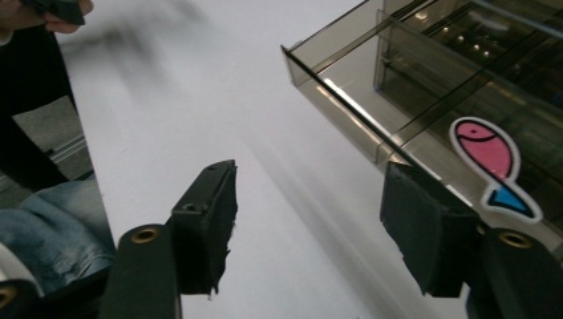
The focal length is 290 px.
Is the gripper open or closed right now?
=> It's open.
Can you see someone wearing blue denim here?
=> Yes, at the left edge.
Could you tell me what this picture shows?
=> An open black gripper is over a white table, with a clear, smoky-looking container bearing a pink and blue sticker on the right and part of a person on the left.
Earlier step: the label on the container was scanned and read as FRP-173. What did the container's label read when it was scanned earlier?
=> The label was read as FRP-173.
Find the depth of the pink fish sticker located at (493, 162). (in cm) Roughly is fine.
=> 12
